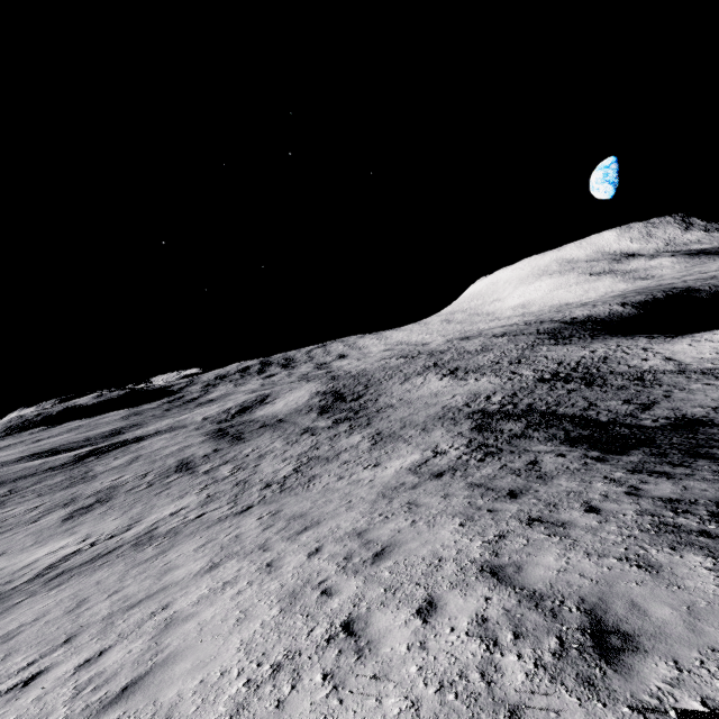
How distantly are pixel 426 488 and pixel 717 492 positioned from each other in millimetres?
7211

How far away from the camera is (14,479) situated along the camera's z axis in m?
44.1

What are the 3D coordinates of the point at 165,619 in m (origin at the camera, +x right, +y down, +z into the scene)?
(-3.65, 4.90, 6.78)

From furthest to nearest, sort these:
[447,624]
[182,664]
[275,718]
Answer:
[182,664]
[447,624]
[275,718]

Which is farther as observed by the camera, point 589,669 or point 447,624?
point 447,624

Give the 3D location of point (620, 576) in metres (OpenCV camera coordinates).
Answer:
(3.14, 2.61, 4.32)

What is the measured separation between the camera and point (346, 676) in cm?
374

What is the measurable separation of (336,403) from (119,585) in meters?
41.8

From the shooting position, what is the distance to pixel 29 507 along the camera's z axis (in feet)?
98.0

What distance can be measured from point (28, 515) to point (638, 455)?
127ft

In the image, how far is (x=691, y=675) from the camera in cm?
278

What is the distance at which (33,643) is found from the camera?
7.69 meters

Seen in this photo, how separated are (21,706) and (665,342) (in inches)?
2130

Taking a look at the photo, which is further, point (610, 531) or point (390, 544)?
point (390, 544)

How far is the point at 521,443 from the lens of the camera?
17.2 meters

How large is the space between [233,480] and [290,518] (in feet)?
42.6

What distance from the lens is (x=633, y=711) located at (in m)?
2.60

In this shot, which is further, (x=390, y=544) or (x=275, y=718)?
(x=390, y=544)

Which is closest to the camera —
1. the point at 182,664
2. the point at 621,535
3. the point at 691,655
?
the point at 691,655

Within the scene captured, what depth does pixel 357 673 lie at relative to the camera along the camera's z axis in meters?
3.75

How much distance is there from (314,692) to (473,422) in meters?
23.4

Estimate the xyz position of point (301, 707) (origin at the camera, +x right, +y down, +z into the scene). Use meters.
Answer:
(-0.57, 3.40, 3.52)

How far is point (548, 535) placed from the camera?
236 inches
